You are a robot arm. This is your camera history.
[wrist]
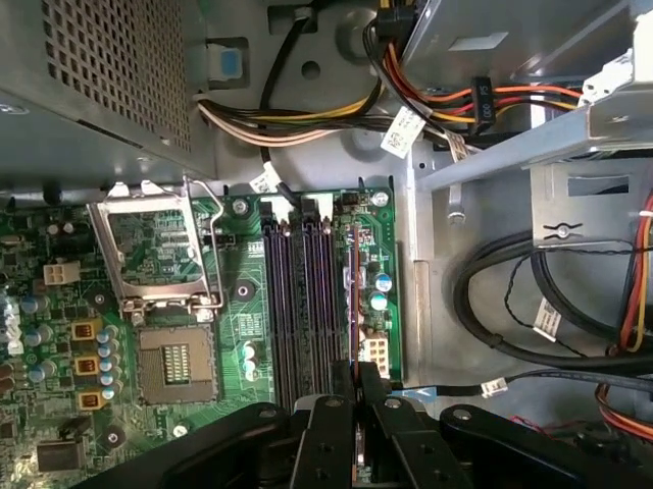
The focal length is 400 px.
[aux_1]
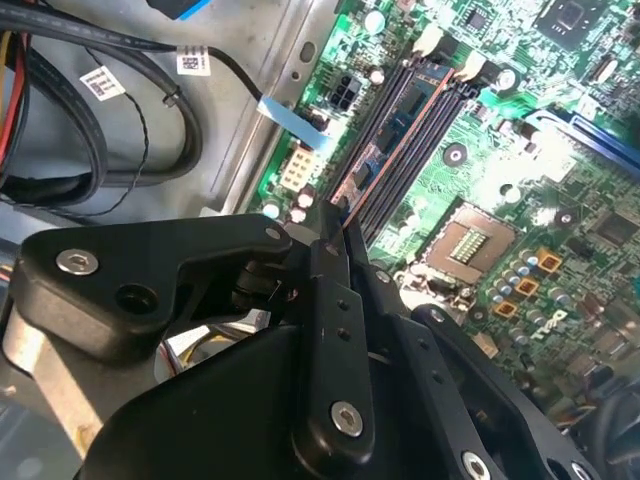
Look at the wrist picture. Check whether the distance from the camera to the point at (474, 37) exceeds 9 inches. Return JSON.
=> {"value": false}
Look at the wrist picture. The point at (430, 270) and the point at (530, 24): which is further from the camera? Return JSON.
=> {"value": "point at (430, 270)"}
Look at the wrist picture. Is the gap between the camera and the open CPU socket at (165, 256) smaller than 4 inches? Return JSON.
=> {"value": false}
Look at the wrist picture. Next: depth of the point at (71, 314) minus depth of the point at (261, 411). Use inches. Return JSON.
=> {"value_in": 4.1}
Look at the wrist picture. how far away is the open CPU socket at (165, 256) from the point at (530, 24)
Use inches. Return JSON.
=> {"value_in": 7.4}
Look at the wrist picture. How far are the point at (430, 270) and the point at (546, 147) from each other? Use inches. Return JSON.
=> {"value_in": 5.6}
